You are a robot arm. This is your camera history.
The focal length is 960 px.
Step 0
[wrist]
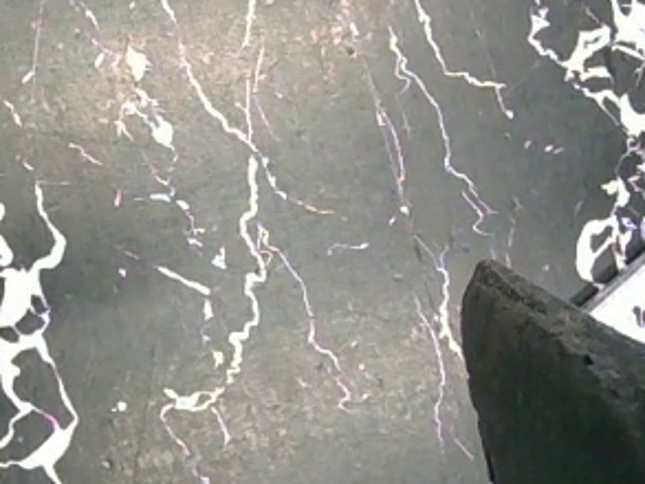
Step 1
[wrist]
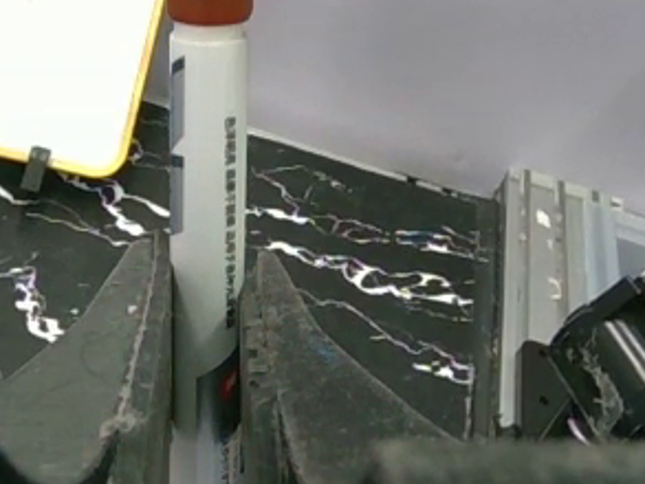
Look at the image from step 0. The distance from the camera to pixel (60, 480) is 0.277 m.
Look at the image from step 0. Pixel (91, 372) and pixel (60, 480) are 0.032 m apart.
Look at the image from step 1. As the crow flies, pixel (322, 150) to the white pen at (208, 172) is 0.655 m.
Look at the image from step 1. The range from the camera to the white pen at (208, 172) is 0.120 m.
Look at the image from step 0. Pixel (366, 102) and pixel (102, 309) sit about 0.103 m from each other.
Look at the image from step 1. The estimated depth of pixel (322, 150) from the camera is 0.771 m.
